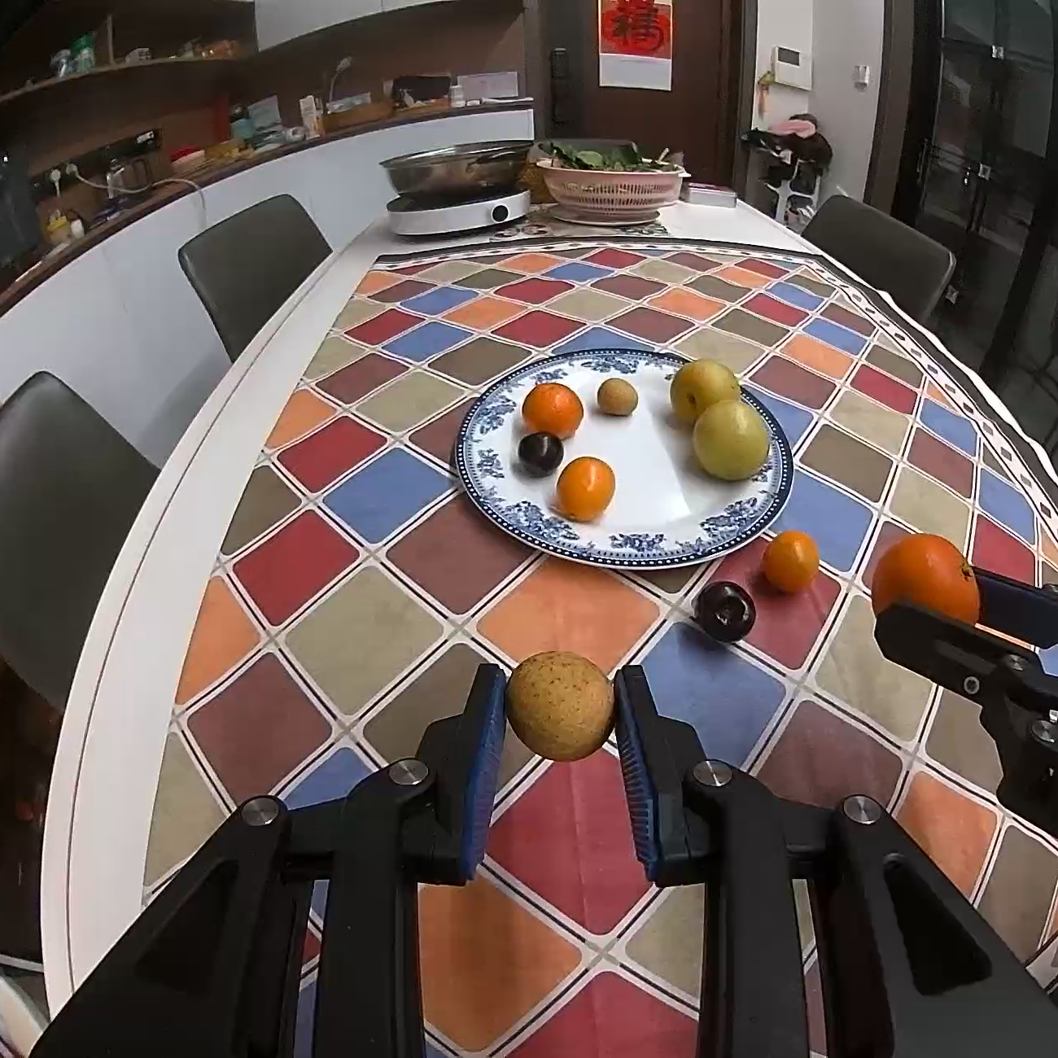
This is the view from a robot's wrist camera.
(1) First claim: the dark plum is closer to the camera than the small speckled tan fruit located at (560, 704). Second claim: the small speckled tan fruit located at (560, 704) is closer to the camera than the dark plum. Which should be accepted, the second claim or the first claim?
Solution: the second claim
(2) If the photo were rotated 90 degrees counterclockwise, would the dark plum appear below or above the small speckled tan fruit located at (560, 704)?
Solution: above
